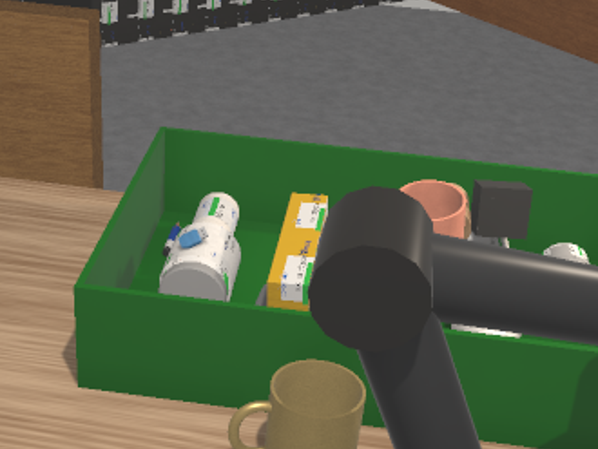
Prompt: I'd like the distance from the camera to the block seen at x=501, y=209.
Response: Approximately 1115 mm.

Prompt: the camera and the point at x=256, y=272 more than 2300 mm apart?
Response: nope

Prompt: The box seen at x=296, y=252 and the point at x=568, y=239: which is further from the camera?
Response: The point at x=568, y=239 is farther.

